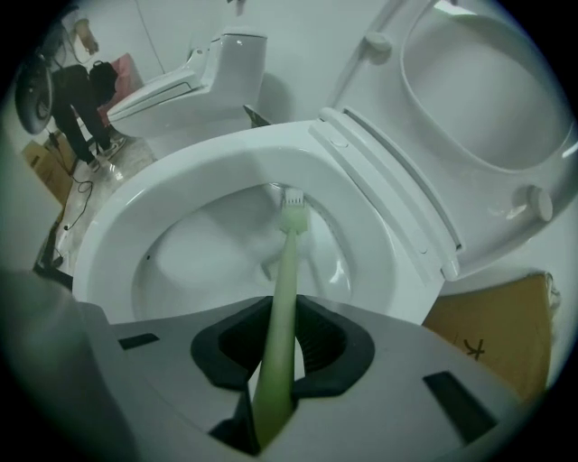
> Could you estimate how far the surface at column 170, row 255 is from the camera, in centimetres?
Roughly 21.3cm from the viewpoint.
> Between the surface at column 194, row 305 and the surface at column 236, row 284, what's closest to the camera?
The surface at column 194, row 305.
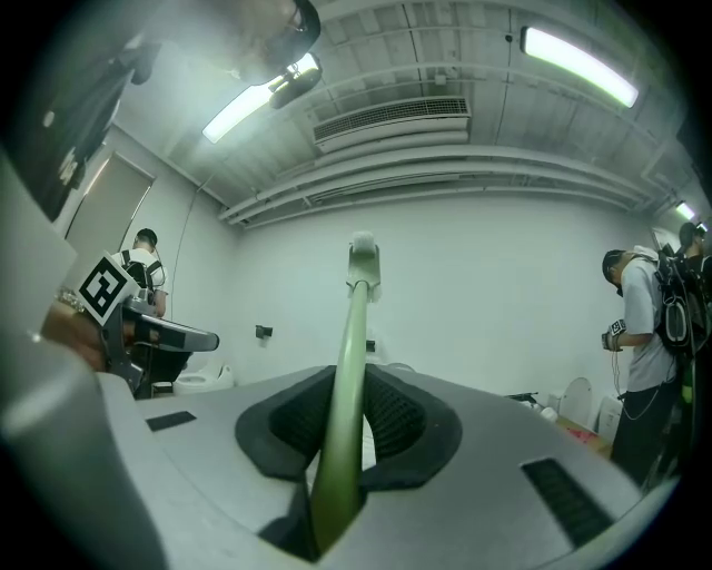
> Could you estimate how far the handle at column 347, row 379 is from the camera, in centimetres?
Roughly 9.7cm from the viewpoint.
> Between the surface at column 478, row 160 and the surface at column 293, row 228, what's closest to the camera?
The surface at column 478, row 160.
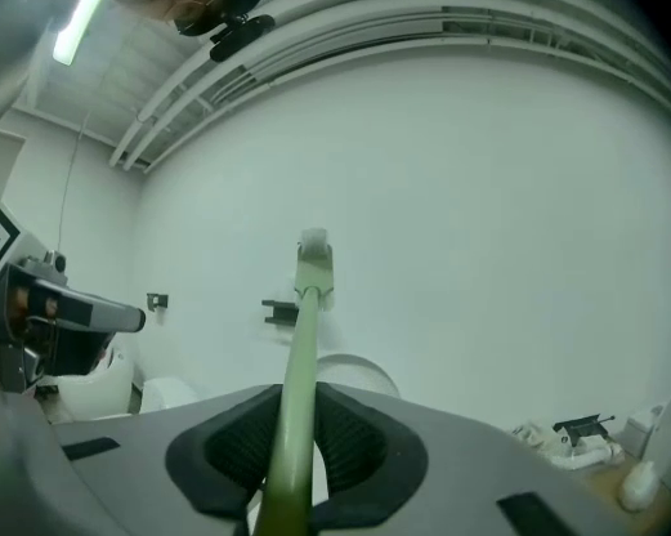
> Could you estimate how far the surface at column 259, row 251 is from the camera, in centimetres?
Roughly 93.8cm from the viewpoint.
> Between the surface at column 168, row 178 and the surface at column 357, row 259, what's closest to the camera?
The surface at column 357, row 259.
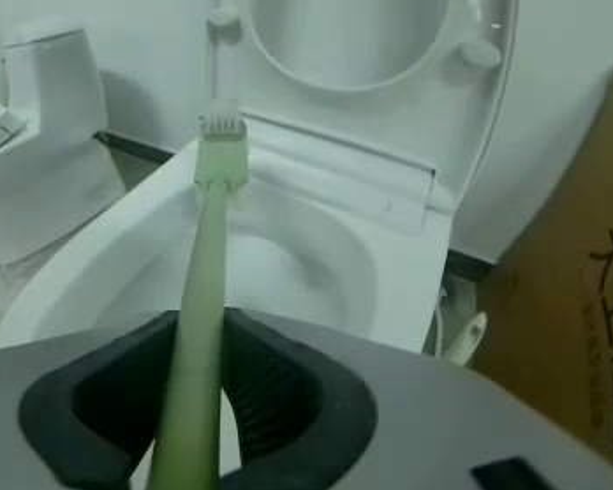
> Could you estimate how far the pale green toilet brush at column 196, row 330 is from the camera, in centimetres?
Roughly 10.0cm from the viewpoint.
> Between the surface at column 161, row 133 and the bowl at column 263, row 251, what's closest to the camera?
The bowl at column 263, row 251.
